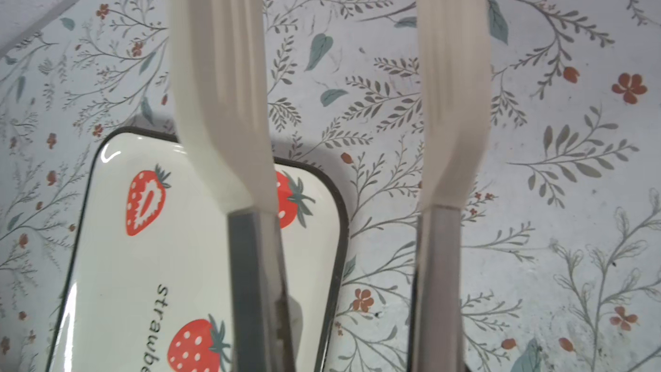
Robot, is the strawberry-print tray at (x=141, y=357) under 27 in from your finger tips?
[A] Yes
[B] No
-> A
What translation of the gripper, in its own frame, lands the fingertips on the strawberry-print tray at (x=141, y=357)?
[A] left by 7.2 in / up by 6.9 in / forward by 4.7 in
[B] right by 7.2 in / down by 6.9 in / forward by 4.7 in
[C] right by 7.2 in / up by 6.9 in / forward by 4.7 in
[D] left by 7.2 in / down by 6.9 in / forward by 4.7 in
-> D
